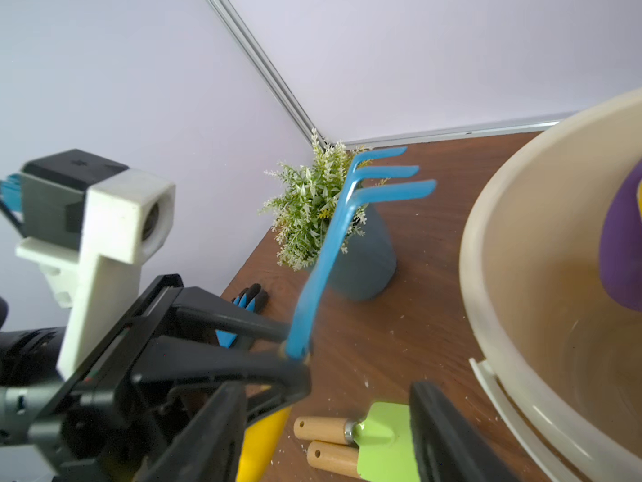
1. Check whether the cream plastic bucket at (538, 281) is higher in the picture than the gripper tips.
Yes.
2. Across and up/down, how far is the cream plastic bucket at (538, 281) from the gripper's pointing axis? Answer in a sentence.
To center the cream plastic bucket at (538, 281) on the tool axis, the gripper moves 0.167m right and 0.049m down.
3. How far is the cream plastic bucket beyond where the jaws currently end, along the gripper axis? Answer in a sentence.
Along where the gripper points, the separation between its tips and the cream plastic bucket is 0.124m.
